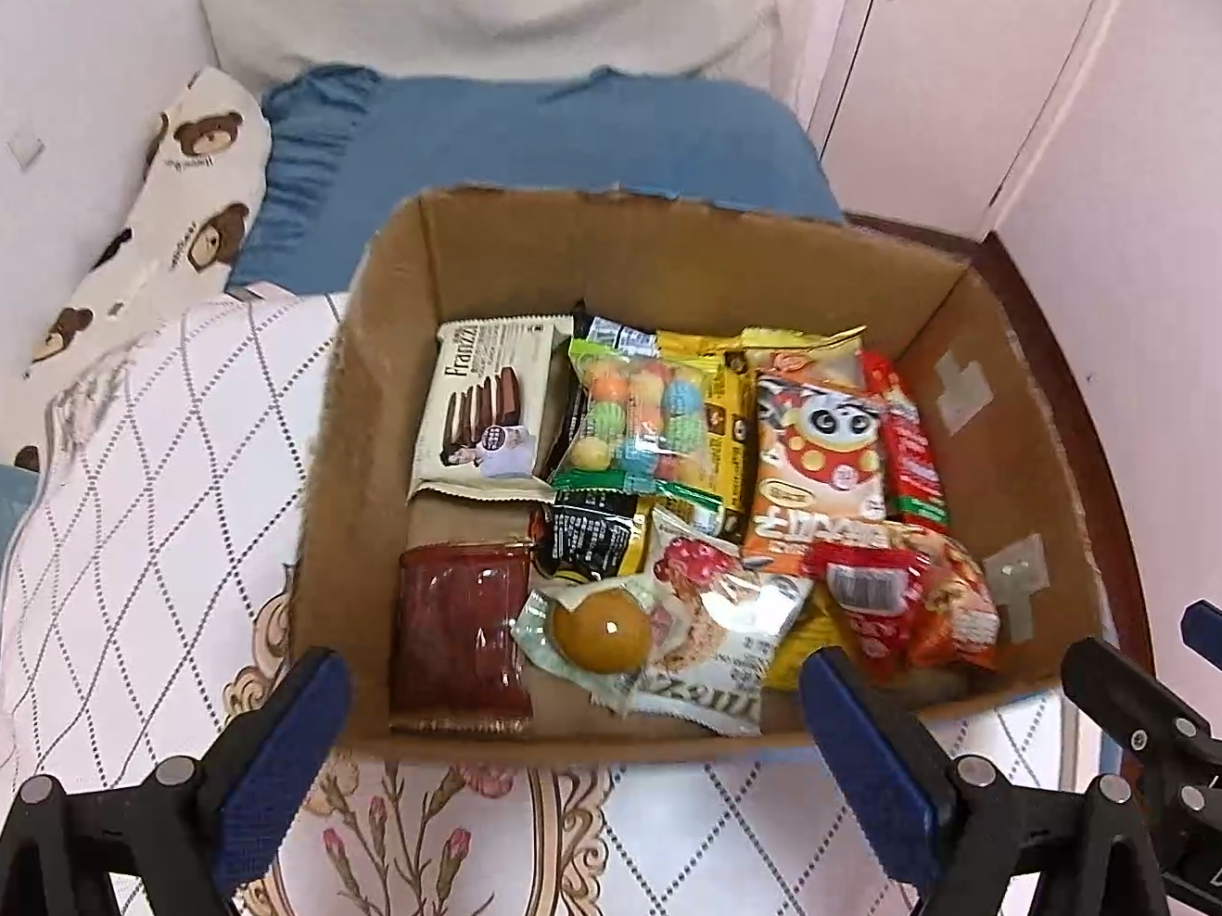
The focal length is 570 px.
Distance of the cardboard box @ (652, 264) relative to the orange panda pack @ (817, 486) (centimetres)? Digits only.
14.7

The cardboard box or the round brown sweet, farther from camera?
cardboard box

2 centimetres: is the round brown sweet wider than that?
Yes.

